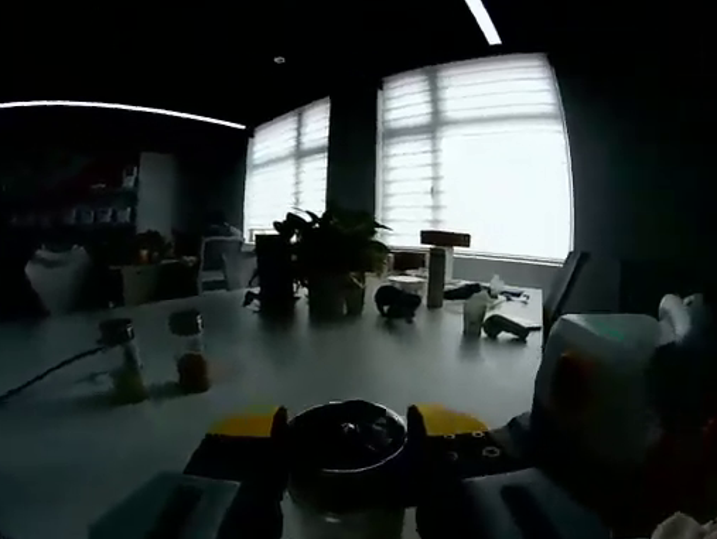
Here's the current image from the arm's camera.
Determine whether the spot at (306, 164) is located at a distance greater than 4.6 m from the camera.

no

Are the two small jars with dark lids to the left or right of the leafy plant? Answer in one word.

Left

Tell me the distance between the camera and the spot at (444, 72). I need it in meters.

2.19 m

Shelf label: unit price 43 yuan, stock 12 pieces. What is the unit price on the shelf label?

The unit price is 43 yuan.

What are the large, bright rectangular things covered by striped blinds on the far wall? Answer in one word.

Windows

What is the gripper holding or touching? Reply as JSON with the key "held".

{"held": "round container with a shiny rim"}

